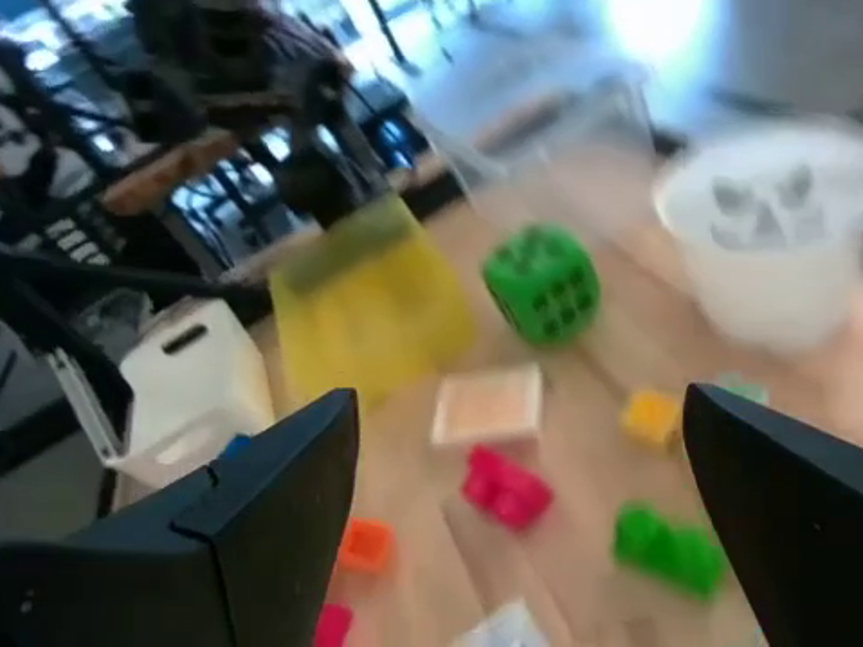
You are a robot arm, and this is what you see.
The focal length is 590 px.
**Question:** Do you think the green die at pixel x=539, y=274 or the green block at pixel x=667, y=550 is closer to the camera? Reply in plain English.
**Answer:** Of the green block at pixel x=667, y=550 and the green die at pixel x=539, y=274, the one nearer the lens is the green block.

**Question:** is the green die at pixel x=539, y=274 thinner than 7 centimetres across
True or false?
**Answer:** false

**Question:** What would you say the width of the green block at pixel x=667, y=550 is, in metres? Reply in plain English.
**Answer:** To fit around the green block at pixel x=667, y=550, the fingers should spread 0.032 metres.

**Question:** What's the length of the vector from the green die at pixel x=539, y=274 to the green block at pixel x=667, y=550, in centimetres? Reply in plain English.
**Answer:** Between the green die at pixel x=539, y=274 and the green block at pixel x=667, y=550, the distance is 23.4 centimetres.

